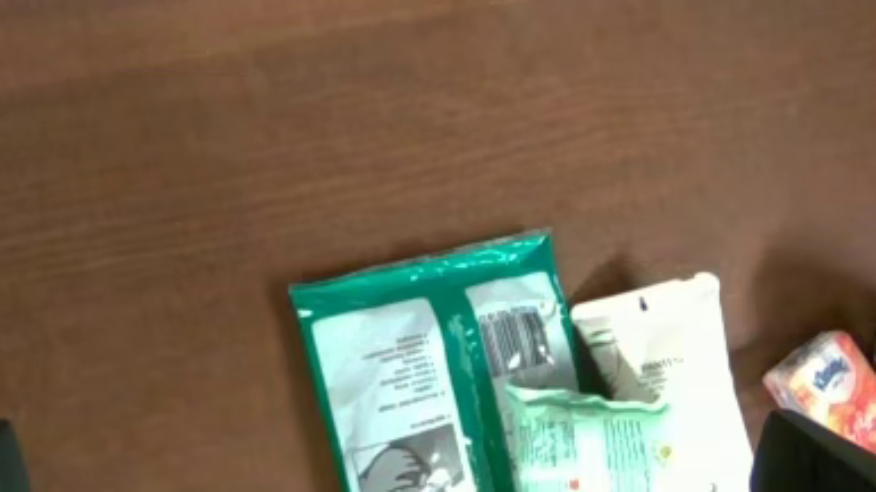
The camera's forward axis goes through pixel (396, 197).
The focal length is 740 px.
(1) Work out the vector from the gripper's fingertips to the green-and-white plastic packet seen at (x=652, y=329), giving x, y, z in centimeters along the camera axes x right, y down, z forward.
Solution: (13.2, 3.4, 28.1)
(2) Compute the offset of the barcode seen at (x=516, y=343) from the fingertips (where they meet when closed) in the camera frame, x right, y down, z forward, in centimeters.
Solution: (6.2, 4.1, 27.9)
